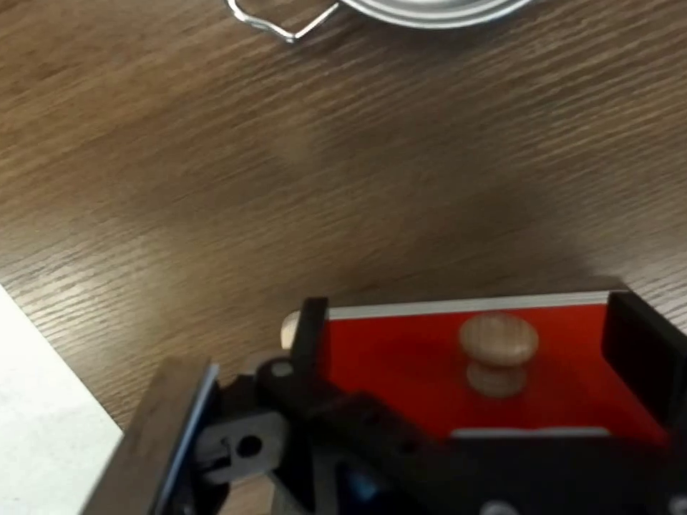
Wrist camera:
Of the spot at (x=617, y=82) and the spot at (x=52, y=232), the more remote from the camera is the spot at (x=52, y=232).
Of the spot at (x=216, y=72) and the spot at (x=12, y=419), the more remote from the camera is the spot at (x=12, y=419).
Of the spot at (x=187, y=453) and the spot at (x=13, y=193), the more remote from the camera is the spot at (x=13, y=193).
From where the picture was taken, the spot at (x=394, y=443) is about 8.4 centimetres away.
Between the spot at (x=216, y=72) and the spot at (x=12, y=419), the distance is 125.1 centimetres.
